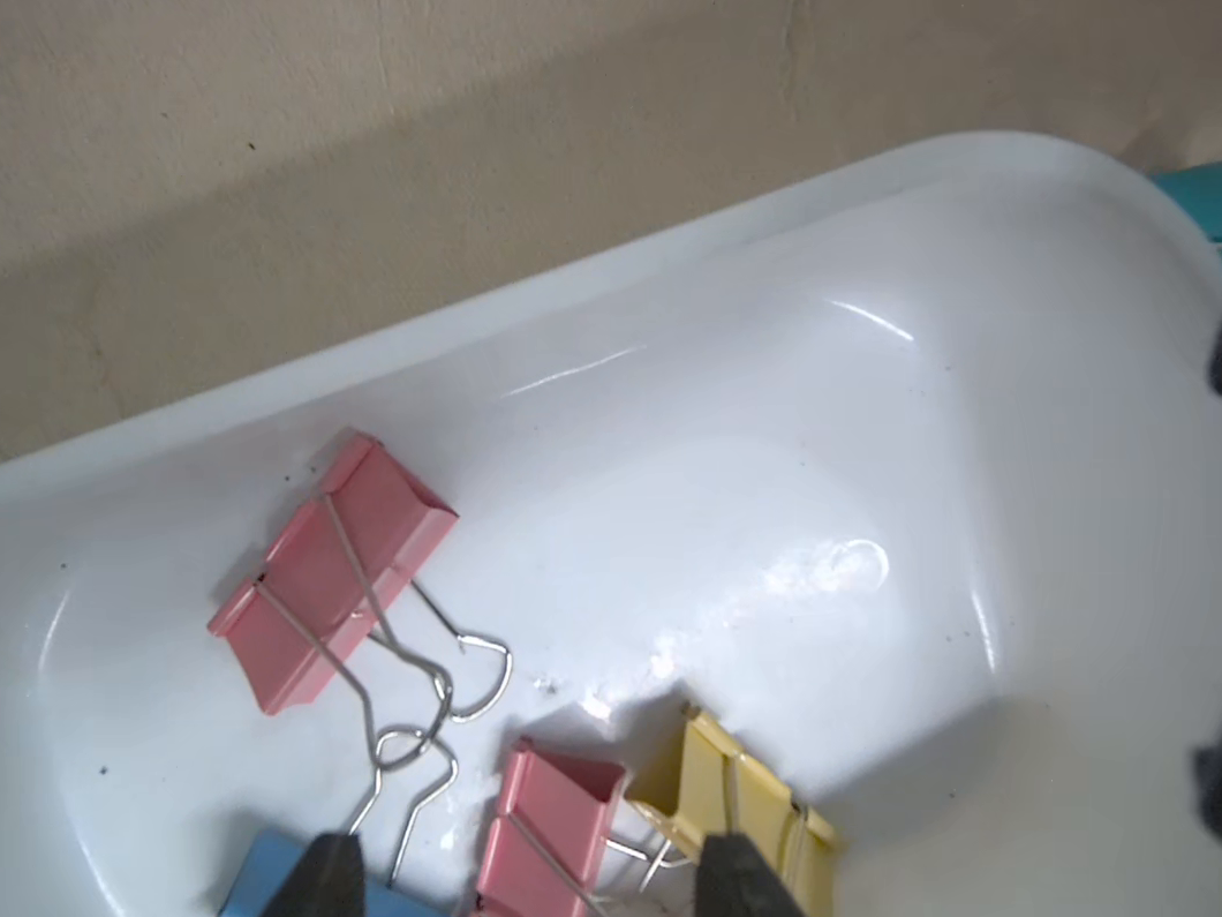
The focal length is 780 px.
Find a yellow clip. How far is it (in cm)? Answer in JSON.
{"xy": [707, 790], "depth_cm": 17.2}
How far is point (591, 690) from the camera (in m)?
0.176
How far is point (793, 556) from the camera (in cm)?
17.9
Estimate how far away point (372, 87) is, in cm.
15.9
